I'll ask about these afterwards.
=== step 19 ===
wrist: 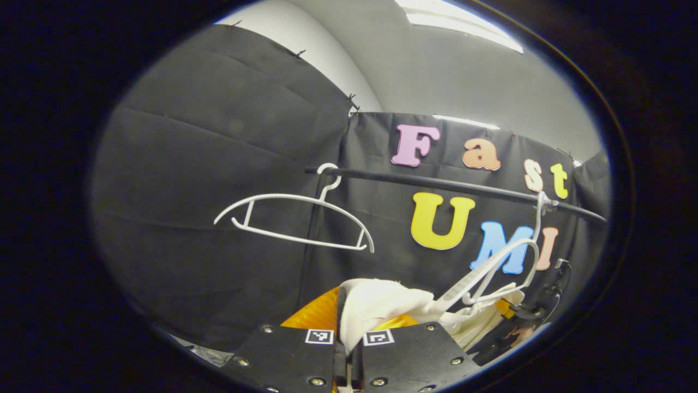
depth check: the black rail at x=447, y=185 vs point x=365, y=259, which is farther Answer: point x=365, y=259
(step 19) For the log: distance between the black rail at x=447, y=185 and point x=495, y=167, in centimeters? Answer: 82.5
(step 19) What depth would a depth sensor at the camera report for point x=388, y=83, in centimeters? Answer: 238.9
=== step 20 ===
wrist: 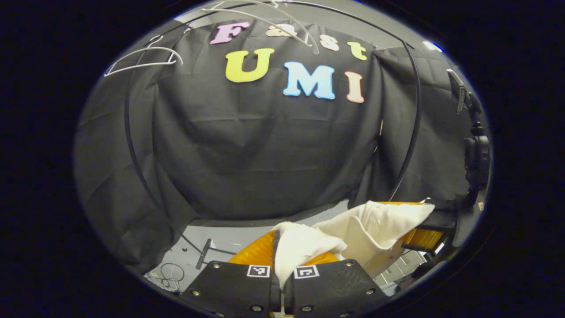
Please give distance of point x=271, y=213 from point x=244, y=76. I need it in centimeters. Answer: 111.8
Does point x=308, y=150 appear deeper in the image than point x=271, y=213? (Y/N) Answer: N
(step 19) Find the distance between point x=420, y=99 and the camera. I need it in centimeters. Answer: 244.0
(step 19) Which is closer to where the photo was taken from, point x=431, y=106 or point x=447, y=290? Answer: point x=447, y=290
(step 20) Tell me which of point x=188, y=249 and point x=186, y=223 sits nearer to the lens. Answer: point x=188, y=249
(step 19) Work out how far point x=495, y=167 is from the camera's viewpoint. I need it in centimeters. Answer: 70.5
